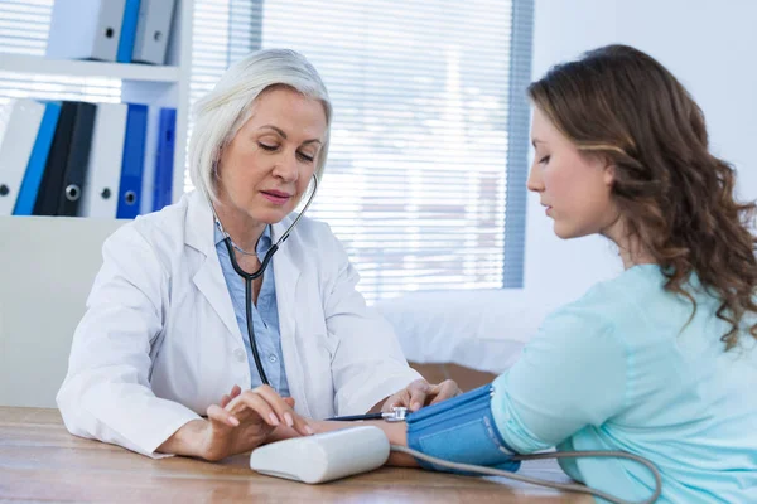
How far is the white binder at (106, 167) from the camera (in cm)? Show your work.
Endpoints: (110, 103), (97, 218)
Physical size ≈ 27.7 cm
Size in pixels = √((110 - 97)² + (218 - 103)²) = 116 px
Focal length ≈ 940 px
Distance from the camera = focal length × physical size / size in pixels = 940 × 27.7 / 116 = 224.5 cm
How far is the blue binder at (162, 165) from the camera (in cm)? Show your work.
Endpoints: (168, 107), (161, 208)
Physical size ≈ 25.0 cm
Size in pixels = √((168 - 161)² + (208 - 107)²) = 101 px
Distance from the camera = focal length × physical size / size in pixels = 940 × 25.0 / 101 = 232.7 cm
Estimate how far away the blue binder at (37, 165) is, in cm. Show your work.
Endpoints: (55, 101), (22, 215)
Physical size ≈ 27.6 cm
Size in pixels = √((55 - 22)² + (215 - 101)²) = 119 px
Distance from the camera = focal length × physical size / size in pixels = 940 × 27.6 / 119 = 218.0 cm
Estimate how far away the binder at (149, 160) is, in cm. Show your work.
Endpoints: (155, 105), (144, 214)
Physical size ≈ 26.7 cm
Size in pixels = √((155 - 144)² + (214 - 105)²) = 110 px
Distance from the camera = focal length × physical size / size in pixels = 940 × 26.7 / 110 = 228.2 cm
